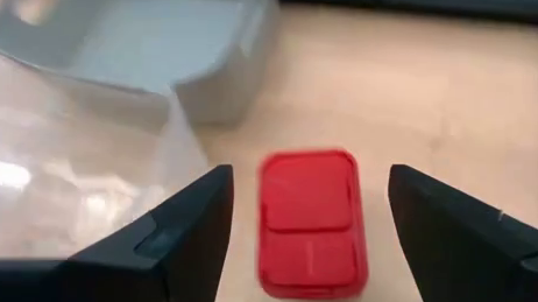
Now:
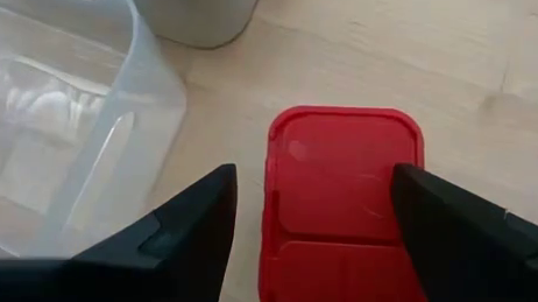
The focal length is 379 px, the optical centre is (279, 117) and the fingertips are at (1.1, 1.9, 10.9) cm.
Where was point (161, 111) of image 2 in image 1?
[190, 176]
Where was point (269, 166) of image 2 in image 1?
[259, 190]
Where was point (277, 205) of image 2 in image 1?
[265, 214]
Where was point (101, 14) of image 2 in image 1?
[146, 108]
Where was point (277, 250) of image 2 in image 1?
[267, 242]
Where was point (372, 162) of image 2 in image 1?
[327, 183]
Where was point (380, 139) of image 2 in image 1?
[332, 168]
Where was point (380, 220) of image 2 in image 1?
[334, 217]
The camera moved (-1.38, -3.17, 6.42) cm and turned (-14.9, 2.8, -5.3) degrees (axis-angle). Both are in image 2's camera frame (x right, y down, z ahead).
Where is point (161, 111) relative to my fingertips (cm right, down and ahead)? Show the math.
Same point in image 1: (190, 176)
Lens distortion: small
Corrected for the turn = (190, 176) rotated by (14.9, -2.8, 5.3) degrees = (170, 68)
Shift in y = 68 − 111 = -43 px
Pixels from centre = 68 − 117 = -49 px
Depth = (focal length × move down − pixels from centre × move ahead) ÷ shift = (379 × (-3.17) − (-49) × 6.42) ÷ (-43) = (-1201.43 − (-314.58)) ÷ (-43) = -886.85 ÷ (-43) = 20.6 cm
Right of the camera = (x − centre x) × depth ÷ focal length = (161 − 279) × 20.6 ÷ 379 = -6.4 cm
Down from the camera = (y − centre y) × depth ÷ focal length = (111 − 117) × 20.6 ÷ 379 = -0.3 cm
From the fingertips = (right, down, depth) − fingertips = (-6.4, -0.3, 20.6) − (1.1, 1.9, 10.9) = (-7.5, -2.2, 9.7) cm
Between the fingers? no
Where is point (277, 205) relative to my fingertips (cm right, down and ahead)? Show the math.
Same point in image 1: (265, 214)
Lens distortion: small
Corrected for the turn = (265, 214) rotated by (14.9, -2.8, 5.3) degrees = (243, 111)
Shift in y = 111 − 205 = -94 px
Pixels from centre = 111 − 117 = -6 px
Depth = (focal length × move down − pixels from centre × move ahead) ÷ shift = (379 × (-3.17) − (-6) × 6.42) ÷ (-94) = (-1201.43 − (-38.52)) ÷ (-94) = -1162.91 ÷ (-94) = 12.4 cm
Right of the camera = (x − centre x) × depth ÷ focal length = (277 − 279) × 12.4 ÷ 379 = -0.1 cm
Down from the camera = (y − centre y) × depth ÷ focal length = (205 − 117) × 12.4 ÷ 379 = 2.9 cm
From the fingertips = (right, down, depth) − fingertips = (-0.1, 2.9, 12.4) − (1.1, 1.9, 10.9) = (-1.2, 1.0, 1.5) cm
Between the fingers? maybe
